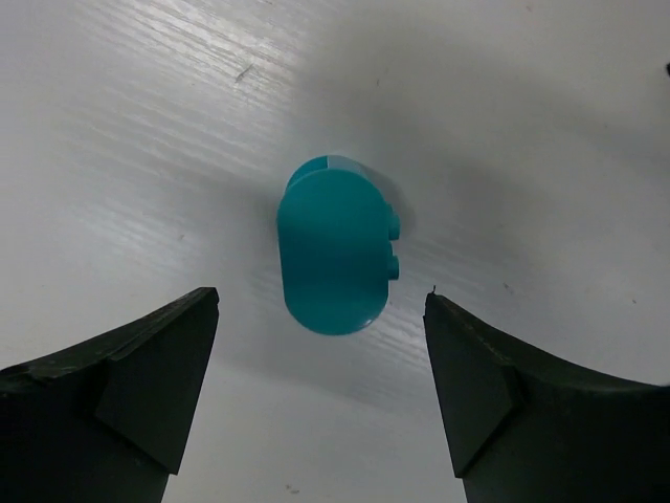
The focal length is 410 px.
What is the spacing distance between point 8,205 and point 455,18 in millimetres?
189

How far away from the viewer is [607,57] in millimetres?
152

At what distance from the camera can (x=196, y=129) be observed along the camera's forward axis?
0.16 meters

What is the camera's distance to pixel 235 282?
0.18 metres

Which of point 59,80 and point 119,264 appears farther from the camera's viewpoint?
point 119,264

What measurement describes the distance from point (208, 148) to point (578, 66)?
144 millimetres

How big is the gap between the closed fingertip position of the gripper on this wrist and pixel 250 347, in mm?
61

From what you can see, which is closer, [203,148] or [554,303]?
[203,148]

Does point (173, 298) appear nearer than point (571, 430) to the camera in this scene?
No

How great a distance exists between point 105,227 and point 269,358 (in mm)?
92

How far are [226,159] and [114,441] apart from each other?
4.31 inches

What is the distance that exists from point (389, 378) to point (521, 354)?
0.396ft

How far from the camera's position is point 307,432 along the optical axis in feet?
0.70

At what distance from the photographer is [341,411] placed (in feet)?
0.68

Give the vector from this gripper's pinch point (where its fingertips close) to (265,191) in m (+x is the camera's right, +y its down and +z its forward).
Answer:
(-0.022, -0.043, 0.017)

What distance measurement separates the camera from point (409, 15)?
0.14 metres

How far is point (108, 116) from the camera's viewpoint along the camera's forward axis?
15.5cm

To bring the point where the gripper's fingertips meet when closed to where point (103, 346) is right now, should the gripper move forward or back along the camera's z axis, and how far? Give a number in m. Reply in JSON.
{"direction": "back", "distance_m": 0.059}

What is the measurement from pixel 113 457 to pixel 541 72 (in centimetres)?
17.9

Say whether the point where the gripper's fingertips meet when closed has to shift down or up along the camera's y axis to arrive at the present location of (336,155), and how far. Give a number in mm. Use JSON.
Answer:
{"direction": "up", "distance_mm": 56}

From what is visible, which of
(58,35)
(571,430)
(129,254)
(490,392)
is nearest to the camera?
(571,430)

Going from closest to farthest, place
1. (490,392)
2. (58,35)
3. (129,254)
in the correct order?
(490,392), (58,35), (129,254)

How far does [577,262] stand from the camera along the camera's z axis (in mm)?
181

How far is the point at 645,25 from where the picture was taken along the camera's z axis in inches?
5.83

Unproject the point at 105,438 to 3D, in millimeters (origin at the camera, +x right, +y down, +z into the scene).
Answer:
(-45, 36, 79)

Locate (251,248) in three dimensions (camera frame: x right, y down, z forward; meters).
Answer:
(-0.035, -0.003, 0.175)

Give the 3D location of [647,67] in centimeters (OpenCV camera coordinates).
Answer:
(11.8, -7.1, 15.3)
